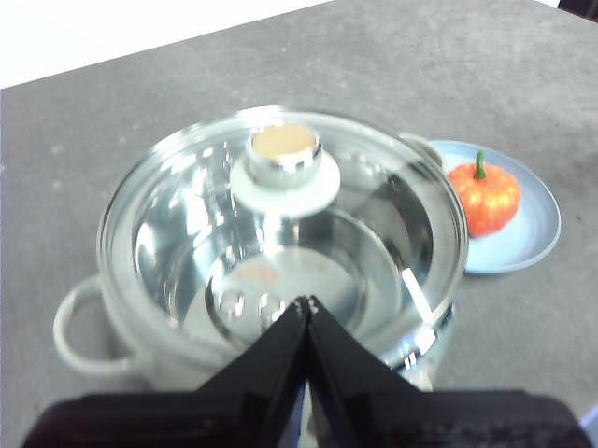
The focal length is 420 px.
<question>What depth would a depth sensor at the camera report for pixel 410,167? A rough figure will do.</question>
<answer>about 332 mm</answer>
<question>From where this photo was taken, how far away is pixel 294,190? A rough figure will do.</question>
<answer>about 255 mm</answer>
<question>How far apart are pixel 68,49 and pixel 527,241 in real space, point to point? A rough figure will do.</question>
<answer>about 723 mm</answer>
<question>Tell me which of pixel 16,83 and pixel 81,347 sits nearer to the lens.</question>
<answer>pixel 81,347</answer>
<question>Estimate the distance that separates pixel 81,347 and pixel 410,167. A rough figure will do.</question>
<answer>about 320 mm</answer>
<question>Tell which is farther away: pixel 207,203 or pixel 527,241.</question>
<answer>pixel 527,241</answer>
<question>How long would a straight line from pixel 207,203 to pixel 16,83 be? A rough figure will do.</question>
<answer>about 524 mm</answer>
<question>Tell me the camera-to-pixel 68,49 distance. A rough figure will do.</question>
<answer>about 684 mm</answer>
